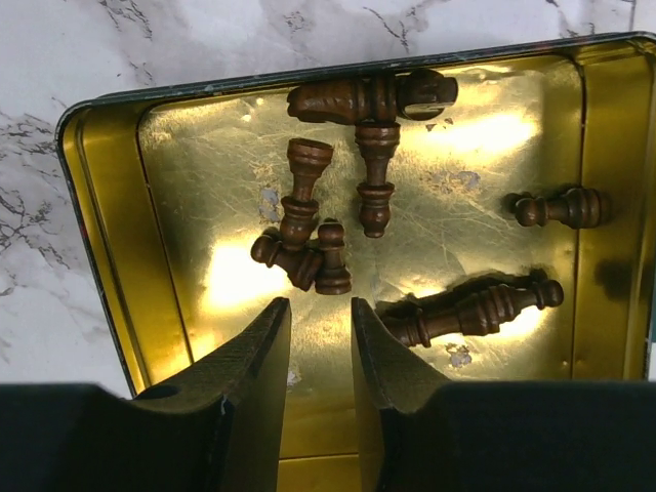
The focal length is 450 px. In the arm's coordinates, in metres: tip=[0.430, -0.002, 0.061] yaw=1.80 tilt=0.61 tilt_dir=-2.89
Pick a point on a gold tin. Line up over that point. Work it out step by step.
Gold tin: pixel (97, 256)
Where the gripper would land: (323, 282)
Offset right in the picture ≈ -0.067 m
Offset up in the picture ≈ 0.021 m
Picture right, in the arm's axes = (cos(yaw), sin(yaw)) = (cos(1.80), sin(1.80)) = (-0.227, 0.974)
Picture up, in the arm's axes = (-sin(yaw), cos(yaw)) = (-0.974, -0.227)
Move = offset right · picture right + offset up · picture up = -0.067 · (-0.227, 0.974) + 0.021 · (-0.974, -0.227) = (-0.005, -0.070) m
Target = tip + move = (0.430, -0.002) + (-0.005, -0.070) = (0.425, -0.072) m
Length of the move = √((-0.005)² + (-0.070)²) = 0.070 m
Lined up already (within 0.02 m)? 0.070 ≥ 0.02, so no
